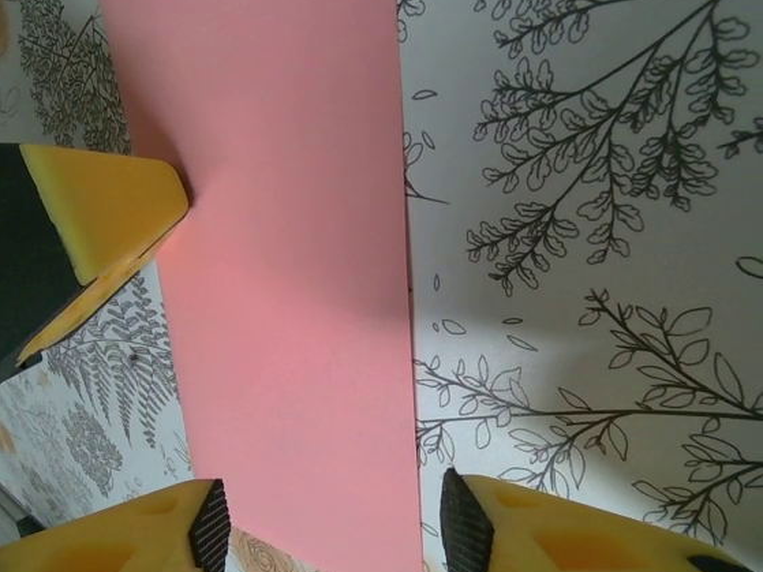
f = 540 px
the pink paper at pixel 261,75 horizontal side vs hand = Left
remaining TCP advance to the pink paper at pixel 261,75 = 6.2 cm
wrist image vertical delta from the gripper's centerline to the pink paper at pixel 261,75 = 6.6 cm up
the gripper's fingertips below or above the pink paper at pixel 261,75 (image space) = Below
